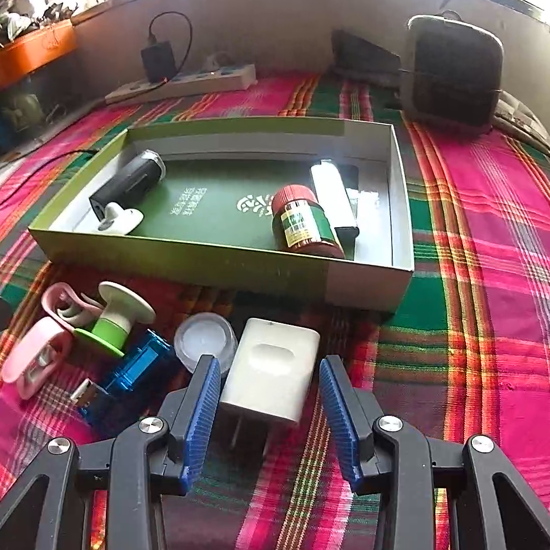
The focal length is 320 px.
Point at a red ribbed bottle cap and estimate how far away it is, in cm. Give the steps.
Position in the image: (293, 191)
Endpoints: (271, 202), (311, 190)
Span in pixels = √((311 − 271)² + (202 − 190)²) = 42 px
Actual span ≈ 2.3 cm
Distance = focal length × actual span ÷ span in pixels = 320 × 2.3 ÷ 42 = 17.5 cm
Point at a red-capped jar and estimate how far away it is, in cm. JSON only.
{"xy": [301, 228], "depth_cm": 14.7}
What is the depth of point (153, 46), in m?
0.372
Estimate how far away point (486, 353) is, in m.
0.131
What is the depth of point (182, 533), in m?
0.096
